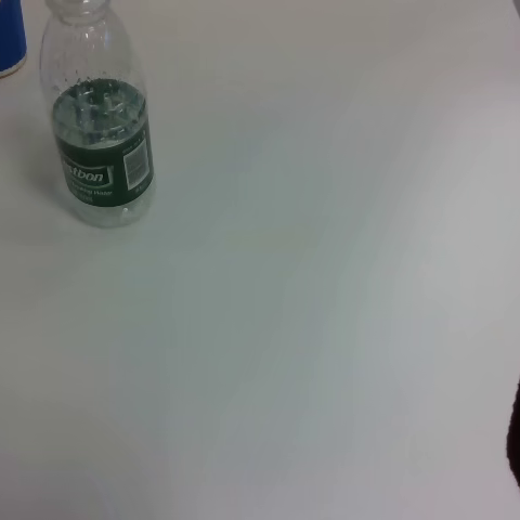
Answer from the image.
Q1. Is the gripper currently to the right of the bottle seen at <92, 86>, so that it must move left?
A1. yep

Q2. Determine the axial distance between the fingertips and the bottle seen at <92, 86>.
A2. Something like 27.2cm.

